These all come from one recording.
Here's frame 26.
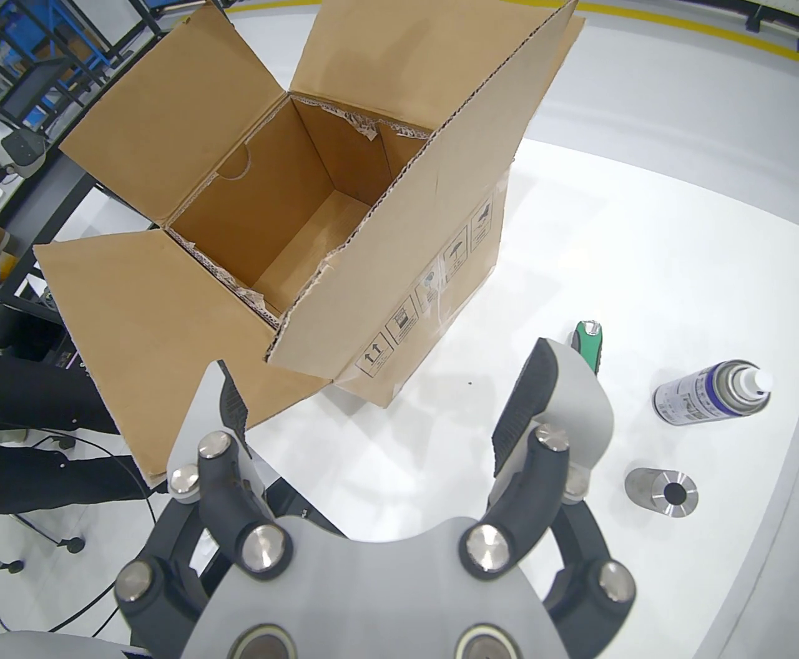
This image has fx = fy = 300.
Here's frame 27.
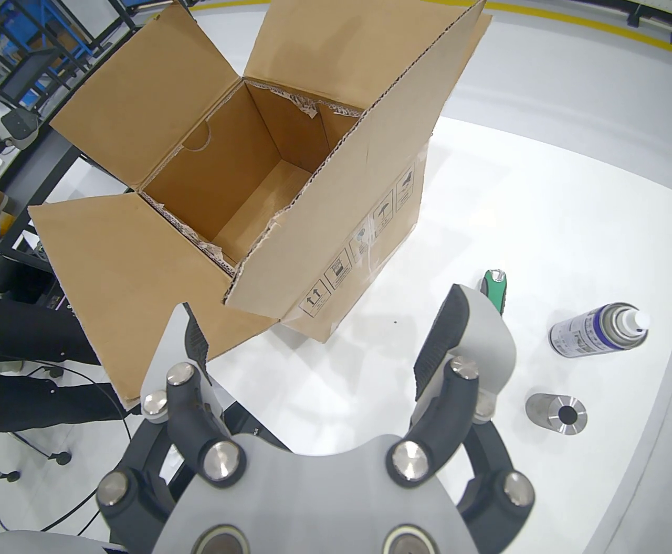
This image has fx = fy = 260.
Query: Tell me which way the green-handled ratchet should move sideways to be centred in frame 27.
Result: left
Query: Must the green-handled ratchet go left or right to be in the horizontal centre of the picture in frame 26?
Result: left
